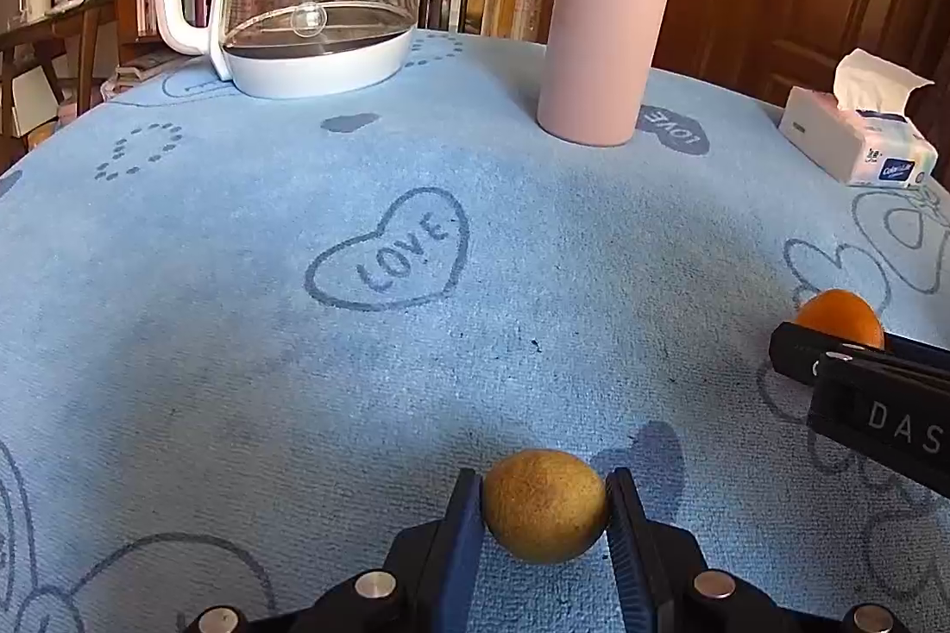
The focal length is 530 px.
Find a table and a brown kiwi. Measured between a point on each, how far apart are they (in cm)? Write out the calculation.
Table: at (204, 296), depth ~ 16.8 cm
Brown kiwi: at (544, 506), depth ~ 10.6 cm
Gap in the image plane ~ 13.7 cm
Depth gap = 16.8 - 10.6 = 6.2 cm
Distance = sqrt(gap in the image plane**2 + depth gap**2) = sqrt(13.7**2 + 6.2**2) = 15.0 cm
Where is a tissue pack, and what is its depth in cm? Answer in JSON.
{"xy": [855, 133], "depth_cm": 32.7}
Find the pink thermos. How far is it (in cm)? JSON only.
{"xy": [607, 11], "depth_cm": 24.7}
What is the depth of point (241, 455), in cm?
13.2
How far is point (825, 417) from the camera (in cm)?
11.7
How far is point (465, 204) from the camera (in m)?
0.23
